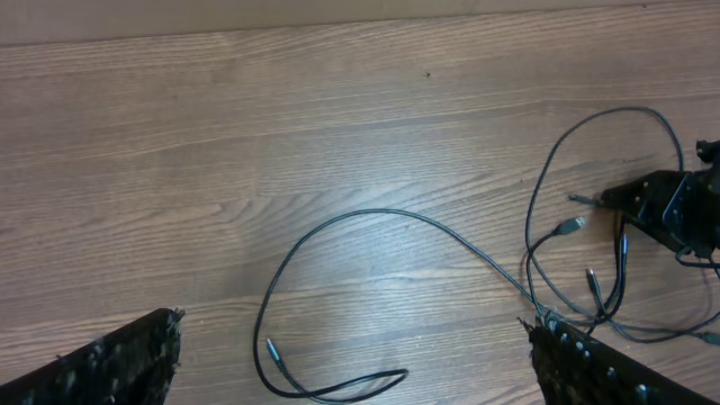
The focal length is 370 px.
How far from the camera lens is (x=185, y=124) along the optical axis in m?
0.501

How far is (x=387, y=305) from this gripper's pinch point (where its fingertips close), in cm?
39.5

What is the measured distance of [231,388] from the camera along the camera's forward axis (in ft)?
1.447

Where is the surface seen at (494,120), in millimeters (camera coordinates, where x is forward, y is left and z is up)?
(541, -197, 123)

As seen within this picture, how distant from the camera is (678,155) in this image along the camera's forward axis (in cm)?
55.6

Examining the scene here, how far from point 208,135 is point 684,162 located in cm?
70.9

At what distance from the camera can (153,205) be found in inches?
18.74

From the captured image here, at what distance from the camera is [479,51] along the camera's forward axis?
56.2cm

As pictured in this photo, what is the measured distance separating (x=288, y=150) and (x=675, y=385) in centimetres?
48.2

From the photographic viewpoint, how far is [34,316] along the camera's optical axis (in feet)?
1.438

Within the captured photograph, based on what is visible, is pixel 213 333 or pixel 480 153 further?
pixel 480 153

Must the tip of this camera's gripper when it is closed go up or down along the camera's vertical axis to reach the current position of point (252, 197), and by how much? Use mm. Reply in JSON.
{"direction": "up", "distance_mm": 43}

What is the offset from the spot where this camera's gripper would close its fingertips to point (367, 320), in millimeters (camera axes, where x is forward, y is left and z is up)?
(375, -8, -116)

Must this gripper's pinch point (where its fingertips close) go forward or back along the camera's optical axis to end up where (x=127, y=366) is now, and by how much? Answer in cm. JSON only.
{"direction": "back", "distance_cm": 2.1}

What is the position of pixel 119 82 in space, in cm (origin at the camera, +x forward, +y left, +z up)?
(50.5, 33.7, 16.9)

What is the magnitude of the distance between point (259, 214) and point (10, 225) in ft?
1.011

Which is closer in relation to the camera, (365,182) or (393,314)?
(393,314)

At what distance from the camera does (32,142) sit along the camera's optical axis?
0.478 m

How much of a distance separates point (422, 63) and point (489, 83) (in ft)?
0.352

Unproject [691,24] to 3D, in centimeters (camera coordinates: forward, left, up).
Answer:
(60.7, -55.1, 30.1)

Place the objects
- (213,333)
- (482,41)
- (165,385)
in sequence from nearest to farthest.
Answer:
(165,385)
(213,333)
(482,41)

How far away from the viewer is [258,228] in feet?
1.578

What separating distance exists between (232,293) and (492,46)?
20.60 inches

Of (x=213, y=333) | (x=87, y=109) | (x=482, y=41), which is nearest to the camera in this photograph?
(x=213, y=333)

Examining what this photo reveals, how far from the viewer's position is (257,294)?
46.5 cm

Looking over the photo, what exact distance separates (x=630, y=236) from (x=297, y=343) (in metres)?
0.491

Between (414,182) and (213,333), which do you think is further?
(414,182)
